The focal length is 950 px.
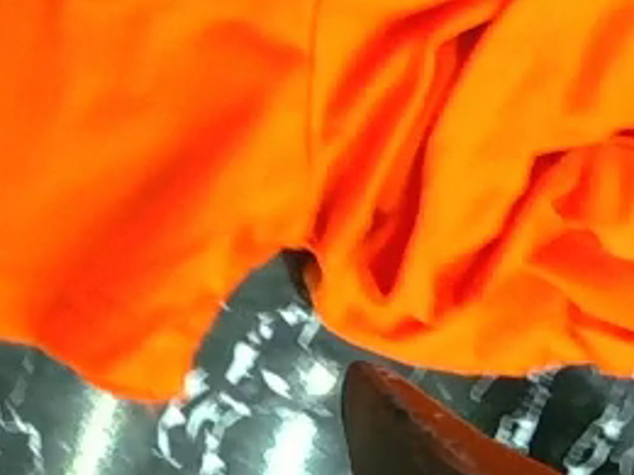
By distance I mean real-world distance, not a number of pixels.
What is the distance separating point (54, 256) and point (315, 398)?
5.18 inches

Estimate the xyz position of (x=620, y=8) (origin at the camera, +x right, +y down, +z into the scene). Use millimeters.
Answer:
(79, -61, 267)

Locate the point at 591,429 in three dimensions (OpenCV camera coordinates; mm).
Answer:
(125, 90, 463)

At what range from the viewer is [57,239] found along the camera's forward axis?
23.7 centimetres

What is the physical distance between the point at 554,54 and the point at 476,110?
0.03 metres

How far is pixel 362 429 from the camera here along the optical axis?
14.6cm

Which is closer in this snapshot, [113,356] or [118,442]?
[113,356]

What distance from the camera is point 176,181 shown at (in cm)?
24.1

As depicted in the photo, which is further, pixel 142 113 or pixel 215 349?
pixel 215 349

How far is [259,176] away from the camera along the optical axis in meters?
0.26

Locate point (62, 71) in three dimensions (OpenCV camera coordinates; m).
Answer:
(-0.059, -0.038, 0.214)

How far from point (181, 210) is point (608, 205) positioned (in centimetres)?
13.5

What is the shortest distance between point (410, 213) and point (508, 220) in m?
0.04

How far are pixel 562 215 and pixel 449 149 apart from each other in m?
0.05

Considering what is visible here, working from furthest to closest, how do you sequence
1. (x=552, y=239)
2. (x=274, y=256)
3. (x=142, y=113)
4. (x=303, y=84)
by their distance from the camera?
1. (x=552, y=239)
2. (x=274, y=256)
3. (x=303, y=84)
4. (x=142, y=113)

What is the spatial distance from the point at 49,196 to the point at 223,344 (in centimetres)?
9.1

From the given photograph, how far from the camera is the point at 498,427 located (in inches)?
16.39

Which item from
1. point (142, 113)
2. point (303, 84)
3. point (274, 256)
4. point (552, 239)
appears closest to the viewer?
point (142, 113)

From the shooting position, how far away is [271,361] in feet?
1.04

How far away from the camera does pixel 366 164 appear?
27.5 centimetres

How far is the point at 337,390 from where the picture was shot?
34.3 cm

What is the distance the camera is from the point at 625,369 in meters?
0.37

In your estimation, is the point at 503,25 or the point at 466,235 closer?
the point at 503,25
